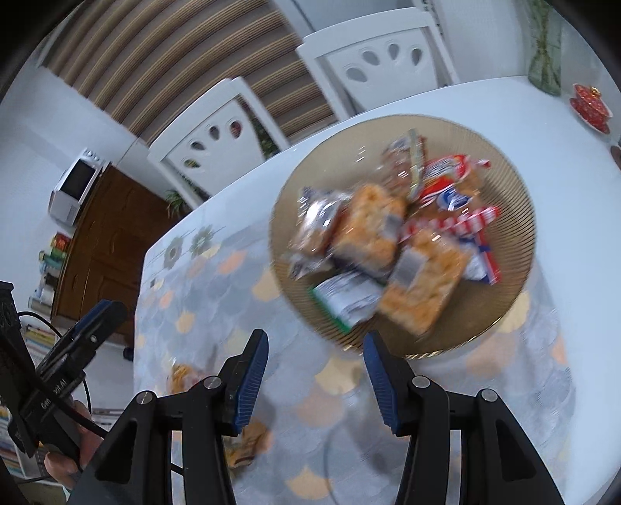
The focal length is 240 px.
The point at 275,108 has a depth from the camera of 134.0 centimeters.
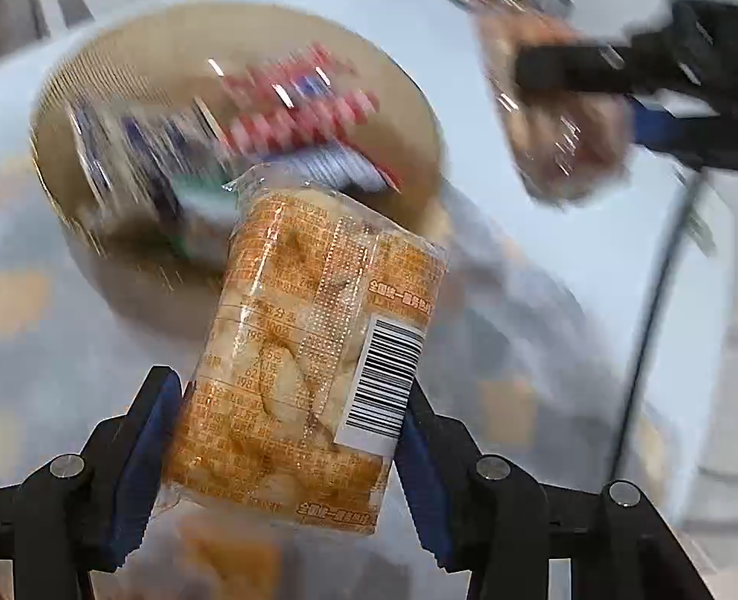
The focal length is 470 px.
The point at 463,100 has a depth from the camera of 44.4 centimeters.
